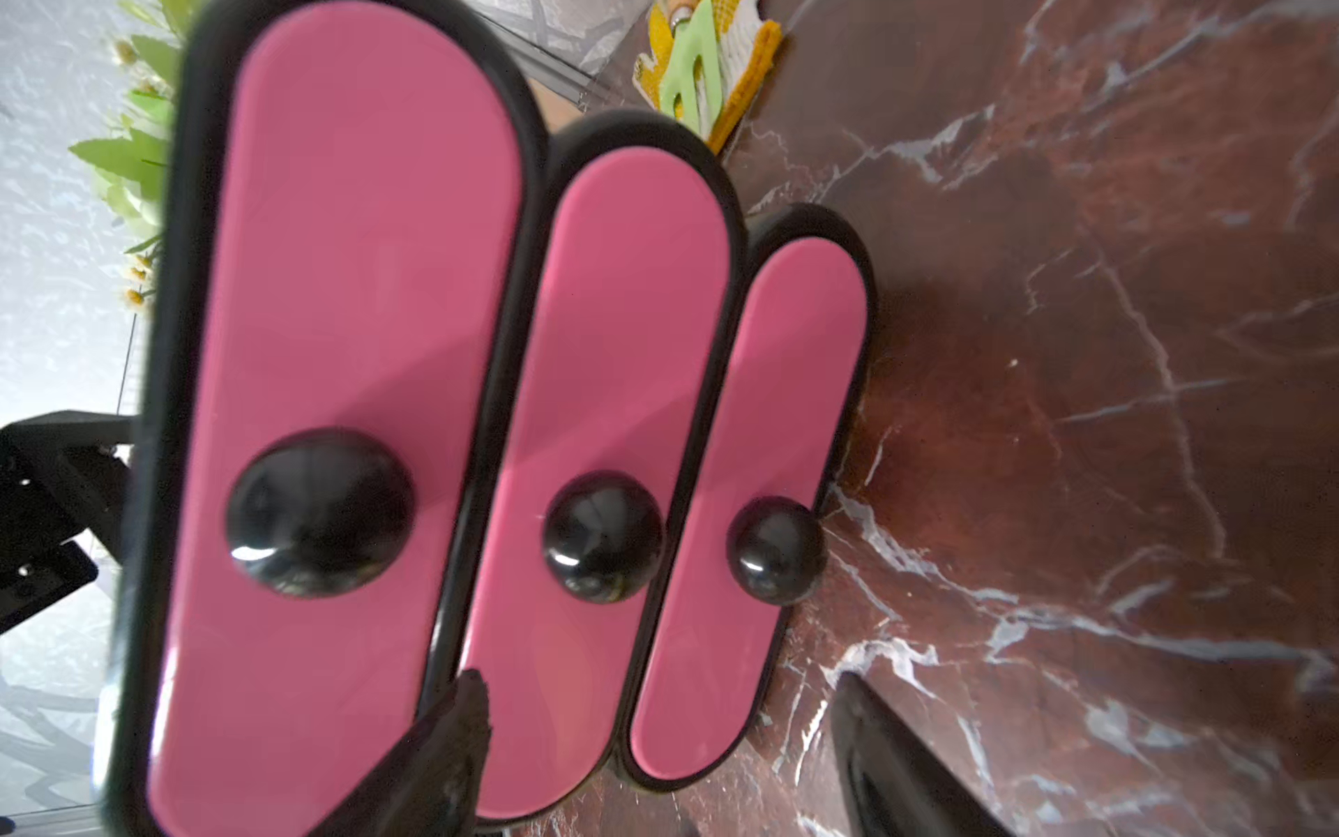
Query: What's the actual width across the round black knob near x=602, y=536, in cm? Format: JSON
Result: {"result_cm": 3.0}
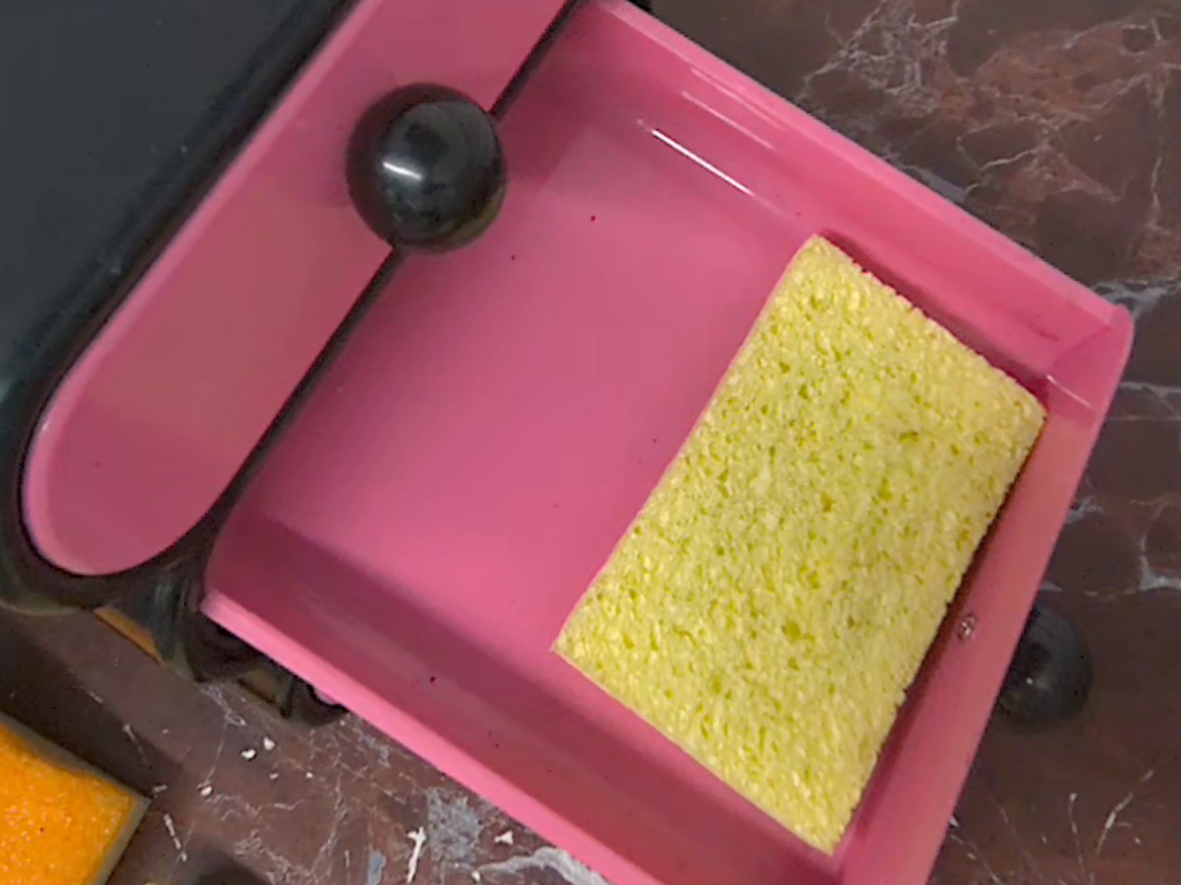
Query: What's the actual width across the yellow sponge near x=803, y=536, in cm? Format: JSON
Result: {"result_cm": 7.4}
